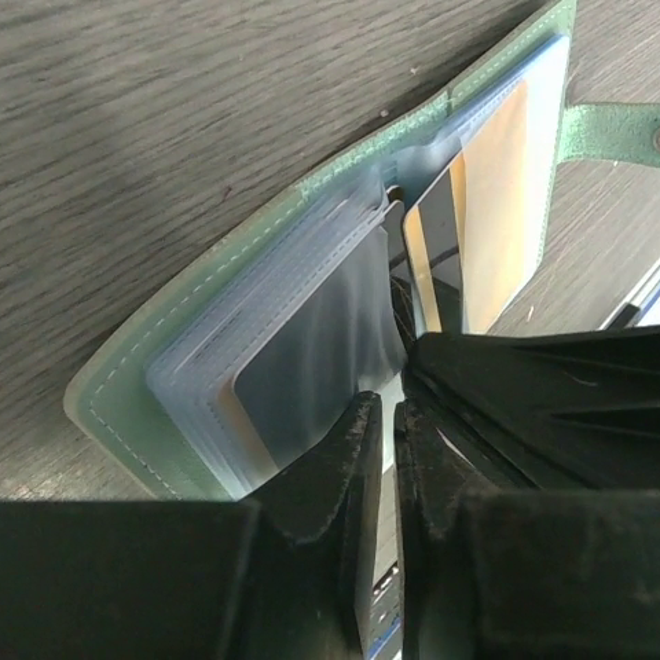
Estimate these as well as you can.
the card holder seen at (608, 131) lateral offset from the jaws = right 3.0 in
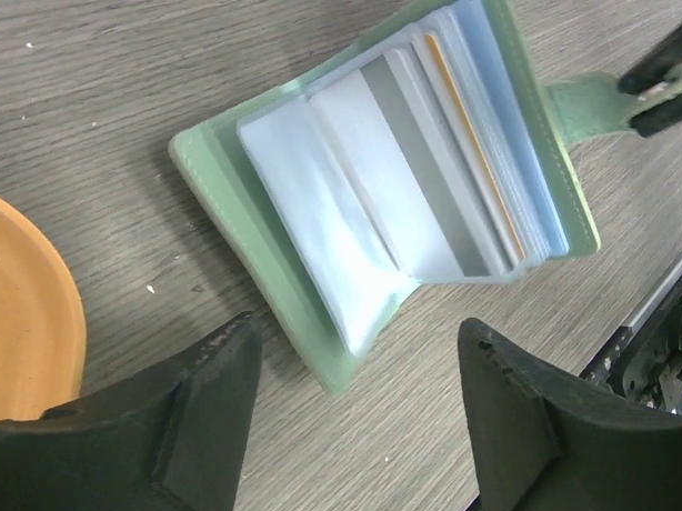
the yellow dish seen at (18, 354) lateral offset from the jaws = left 3.6 in
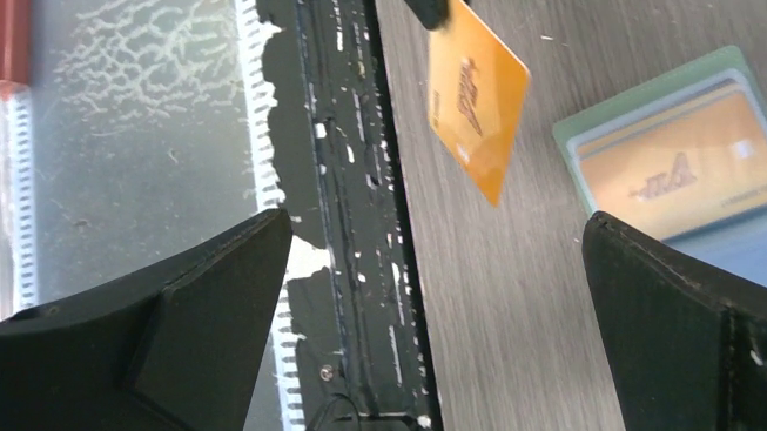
the orange card seen at (478, 73) lateral offset from the jaws = right 0.6 in
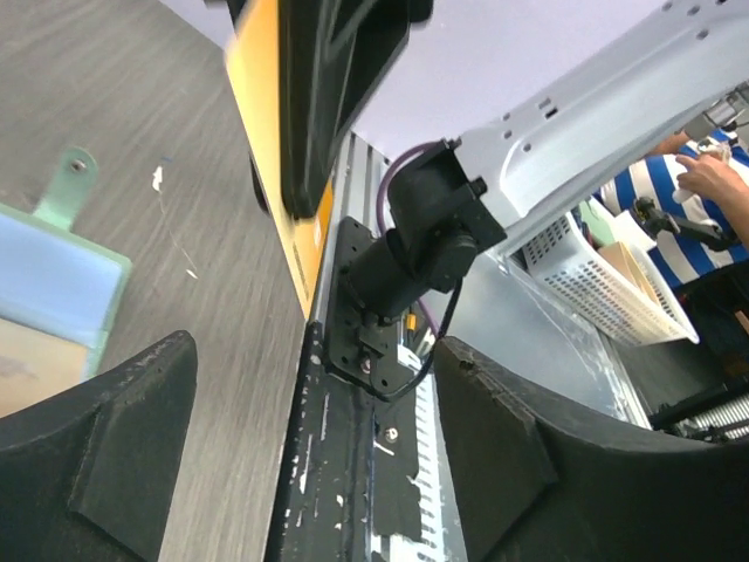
the gold-coloured credit card seen at (252, 53) lateral offset from the jaws = left 0.5 in
